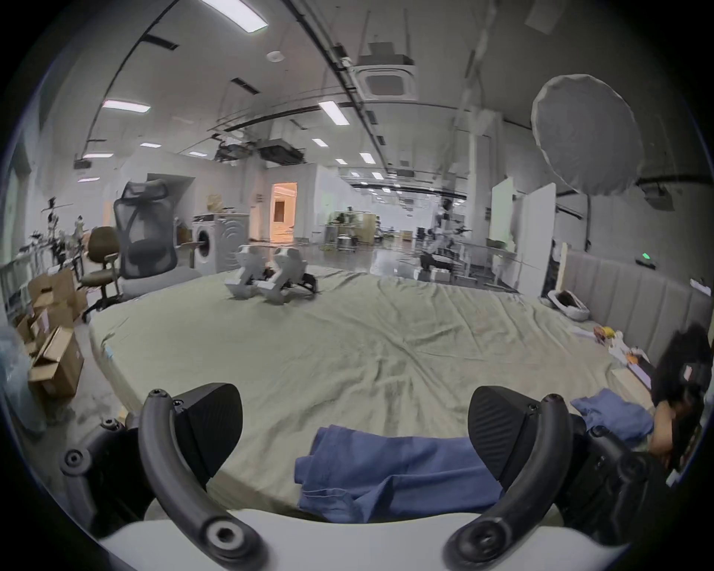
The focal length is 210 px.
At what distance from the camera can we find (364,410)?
27.2cm

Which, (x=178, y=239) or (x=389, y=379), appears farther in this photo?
(x=178, y=239)

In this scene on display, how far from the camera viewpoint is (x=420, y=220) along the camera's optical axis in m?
7.19

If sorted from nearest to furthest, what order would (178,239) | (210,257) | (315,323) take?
1. (315,323)
2. (210,257)
3. (178,239)

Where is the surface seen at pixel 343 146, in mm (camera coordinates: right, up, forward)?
(-488, 5251, 6771)

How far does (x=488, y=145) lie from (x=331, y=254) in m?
5.77

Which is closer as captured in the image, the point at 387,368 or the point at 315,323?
the point at 387,368

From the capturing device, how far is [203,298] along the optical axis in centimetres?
60.8

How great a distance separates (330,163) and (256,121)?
141.81 inches

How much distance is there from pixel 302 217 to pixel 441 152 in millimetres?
5796

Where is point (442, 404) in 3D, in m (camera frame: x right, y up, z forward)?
(0.136, -0.188, 0.285)

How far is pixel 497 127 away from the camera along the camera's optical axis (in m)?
4.28

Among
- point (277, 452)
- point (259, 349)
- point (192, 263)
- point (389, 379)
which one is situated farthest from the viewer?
point (192, 263)

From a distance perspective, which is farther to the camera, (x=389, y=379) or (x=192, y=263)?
(x=192, y=263)

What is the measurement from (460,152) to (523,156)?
225.8 centimetres

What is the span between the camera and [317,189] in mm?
6925

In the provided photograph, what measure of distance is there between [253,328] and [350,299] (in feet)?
1.17

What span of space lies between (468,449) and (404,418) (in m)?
0.10

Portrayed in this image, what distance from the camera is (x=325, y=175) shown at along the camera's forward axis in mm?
7162

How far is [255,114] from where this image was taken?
514.1 cm

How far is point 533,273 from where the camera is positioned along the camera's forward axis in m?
2.48

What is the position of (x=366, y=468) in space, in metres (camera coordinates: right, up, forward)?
(0.010, -0.191, 0.167)

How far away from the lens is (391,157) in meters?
7.24
